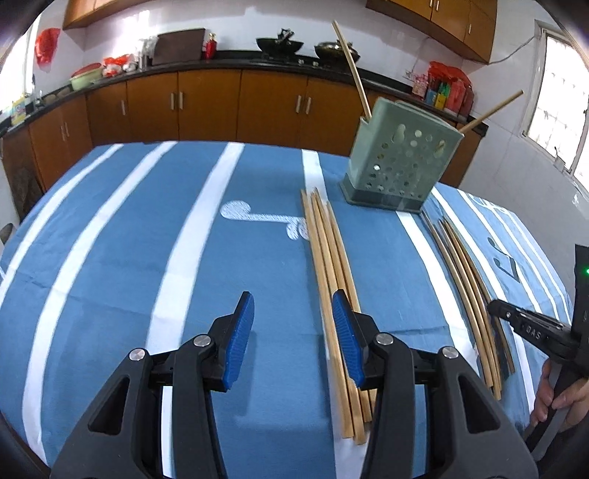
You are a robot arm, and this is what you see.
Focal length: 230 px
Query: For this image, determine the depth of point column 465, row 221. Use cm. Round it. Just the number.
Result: 34
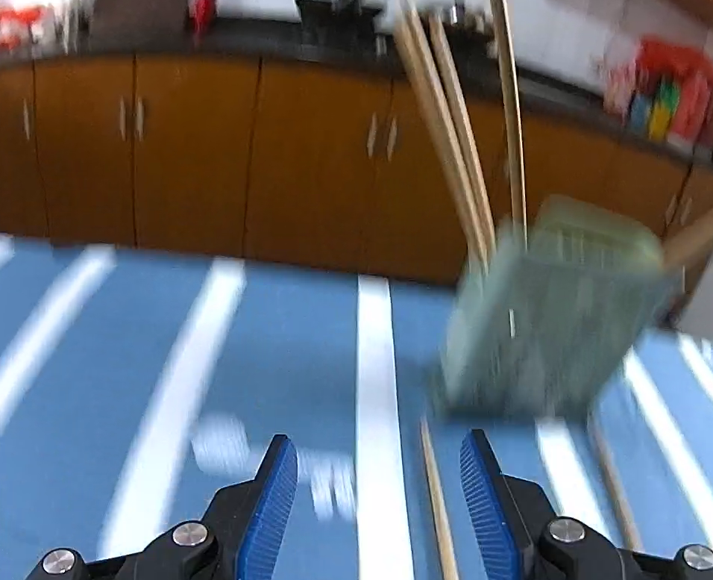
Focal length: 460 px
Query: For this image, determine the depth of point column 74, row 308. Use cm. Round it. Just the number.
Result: 33
